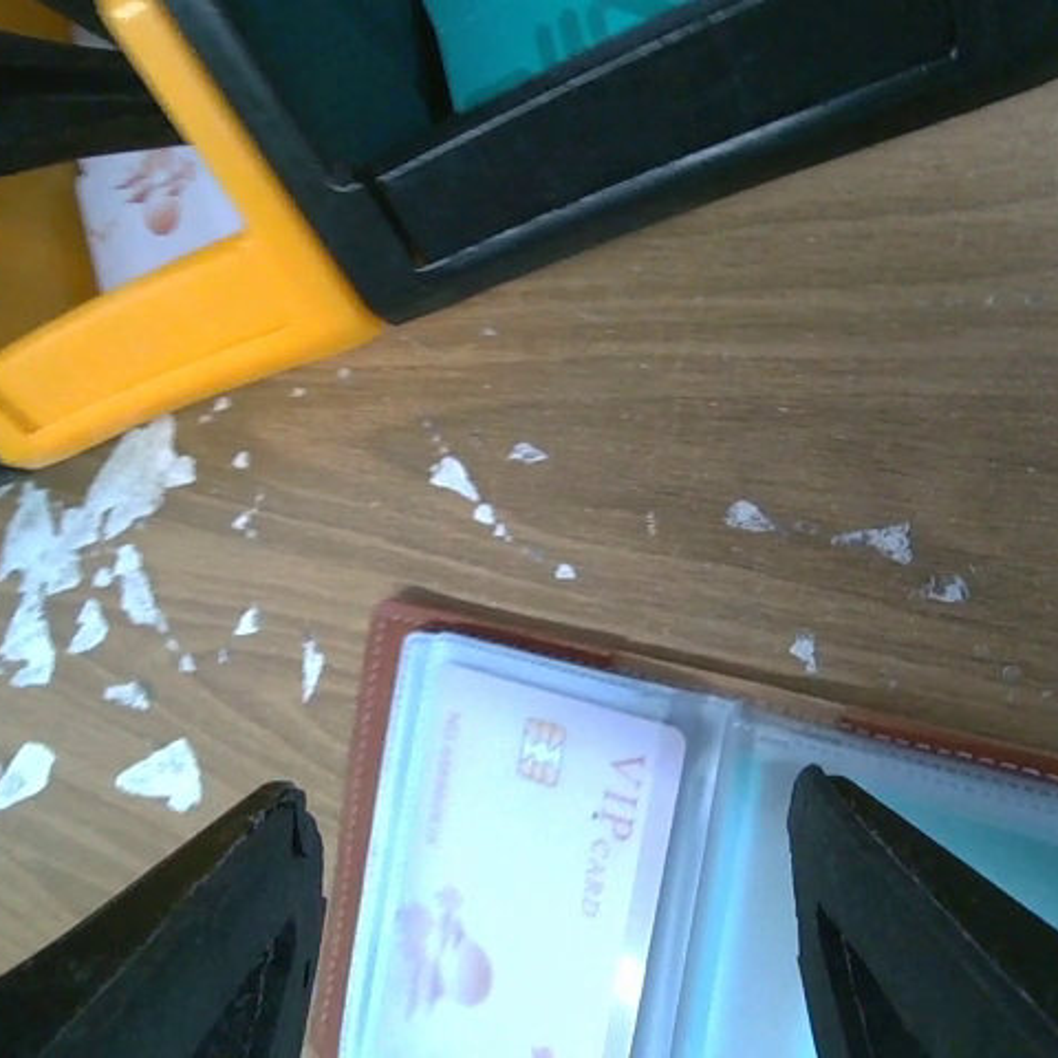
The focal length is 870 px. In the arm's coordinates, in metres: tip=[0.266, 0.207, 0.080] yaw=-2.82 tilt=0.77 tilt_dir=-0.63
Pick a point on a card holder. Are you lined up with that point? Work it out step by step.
Card holder: at (677, 968)
Where the gripper would land, going straight down: (726, 769)
Offset right in the image ≈ -0.010 m
Offset up in the image ≈ -0.034 m
Image right, in the arm's axes = (cos(yaw), sin(yaw)) = (cos(-2.82), sin(-2.82)) = (-0.949, -0.316)
Image up, in the arm's axes = (-sin(yaw), cos(yaw)) = (0.316, -0.949)
Move = offset right × image right + offset up × image up = -0.010 × (-0.949, -0.316) + (-0.034) × (0.316, -0.949) = (-0.001, 0.035) m
Target = tip + move = (0.266, 0.207) + (-0.001, 0.035) = (0.265, 0.242) m
Length of the move = √((-0.001)² + 0.035²) = 0.035 m
Lined up (within 0.02 m)? 0.035 ≥ 0.02, so no
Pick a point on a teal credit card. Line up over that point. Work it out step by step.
Teal credit card: at (497, 45)
Where the gripper would land, going straight down: (726, 769)
Offset right in the image ≈ -0.039 m
Offset up in the image ≈ 0.143 m
Image right, in the arm's axes = (cos(yaw), sin(yaw)) = (cos(-2.82), sin(-2.82)) = (-0.949, -0.316)
Image up, in the arm's axes = (-sin(yaw), cos(yaw)) = (0.316, -0.949)
Move = offset right × image right + offset up × image up = -0.039 × (-0.949, -0.316) + 0.143 × (0.316, -0.949) = (0.082, -0.123) m
Target = tip + move = (0.266, 0.207) + (0.082, -0.123) = (0.348, 0.084) m
Length of the move = √(0.082² + (-0.123)²) = 0.148 m
Already lined up (within 0.02 m)? 0.148 ≥ 0.02, so no
